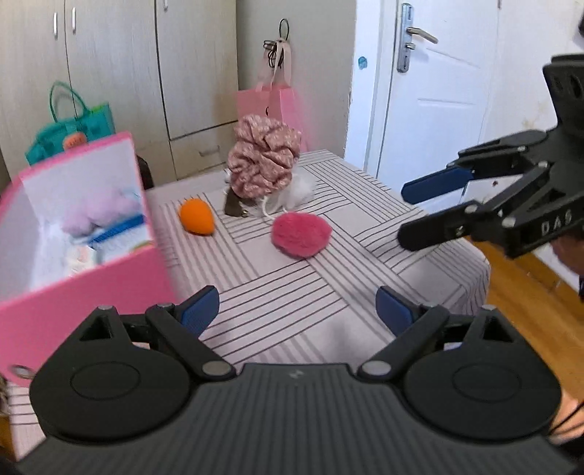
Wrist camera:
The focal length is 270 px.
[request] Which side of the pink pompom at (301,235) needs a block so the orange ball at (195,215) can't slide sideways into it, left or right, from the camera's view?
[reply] left
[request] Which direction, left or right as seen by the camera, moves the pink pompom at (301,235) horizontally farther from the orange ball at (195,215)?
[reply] right
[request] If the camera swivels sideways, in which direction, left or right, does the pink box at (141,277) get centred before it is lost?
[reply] left
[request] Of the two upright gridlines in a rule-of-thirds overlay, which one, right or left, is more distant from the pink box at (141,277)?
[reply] right
